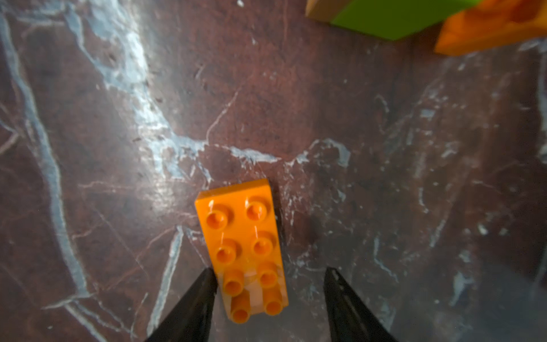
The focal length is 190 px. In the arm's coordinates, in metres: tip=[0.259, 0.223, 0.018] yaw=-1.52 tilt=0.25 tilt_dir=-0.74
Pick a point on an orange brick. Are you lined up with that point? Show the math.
Orange brick: pixel (242, 237)
Spot straight below the gripper: (270, 277)
Error right in the picture: about -0.013 m
Error up in the picture: about 0.026 m
Picture right, in the arm's axes = (cos(yaw), sin(yaw)) = (cos(-1.52), sin(-1.52)) = (0.051, -0.999)
Picture up, in the arm's axes = (-sin(yaw), cos(yaw)) = (0.999, 0.051)
Move = error right * picture right + error up * picture up = -0.013 * (0.051, -0.999) + 0.026 * (0.999, 0.051) = (0.025, 0.014) m
Goal = tip + move = (0.259, 0.223) + (0.025, 0.014) = (0.284, 0.237) m
Length of the move = sqrt(0.025^2 + 0.014^2) = 0.029 m
Lined up (within 0.02 m)? 0.029 >= 0.02, so no
